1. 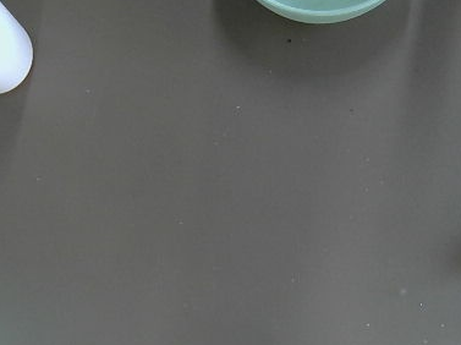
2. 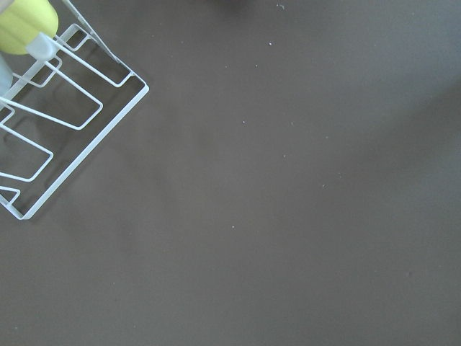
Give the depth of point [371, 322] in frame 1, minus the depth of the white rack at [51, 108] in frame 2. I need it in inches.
-2.4 inches.

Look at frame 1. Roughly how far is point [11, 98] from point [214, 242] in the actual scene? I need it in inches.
7.2 inches.

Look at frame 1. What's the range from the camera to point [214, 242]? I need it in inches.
15.3 inches.

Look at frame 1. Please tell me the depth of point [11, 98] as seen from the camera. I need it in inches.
16.7 inches.

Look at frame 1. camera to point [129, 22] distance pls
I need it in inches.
16.5 inches.

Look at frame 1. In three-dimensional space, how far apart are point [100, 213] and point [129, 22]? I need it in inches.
5.5 inches.

